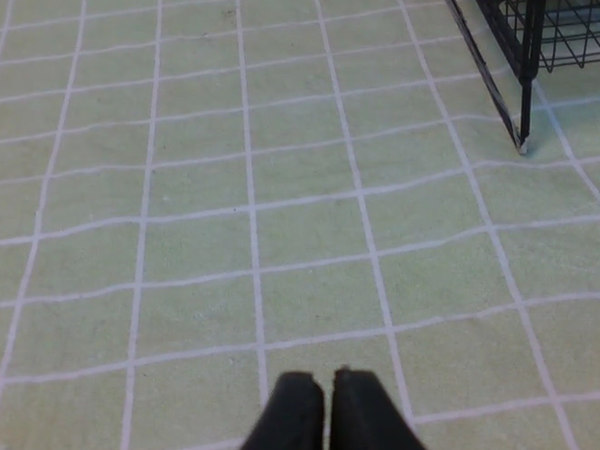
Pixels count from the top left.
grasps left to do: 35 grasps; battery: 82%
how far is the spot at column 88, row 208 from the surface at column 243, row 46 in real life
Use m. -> 0.145 m
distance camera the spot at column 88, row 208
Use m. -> 0.366 m
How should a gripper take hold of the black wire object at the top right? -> Grip a sturdy part of its frame gently, taking care not to bend or snag the thin wires.
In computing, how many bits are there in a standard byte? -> Eight bits
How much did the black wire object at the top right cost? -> The photo can't tell me what it cost.
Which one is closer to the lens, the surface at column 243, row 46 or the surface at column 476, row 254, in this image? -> The surface at column 476, row 254
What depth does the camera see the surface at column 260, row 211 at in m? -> 0.352 m
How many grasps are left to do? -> 35 grasps
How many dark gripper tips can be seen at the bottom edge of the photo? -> Two dark gripper tips can be seen at the bottom edge.
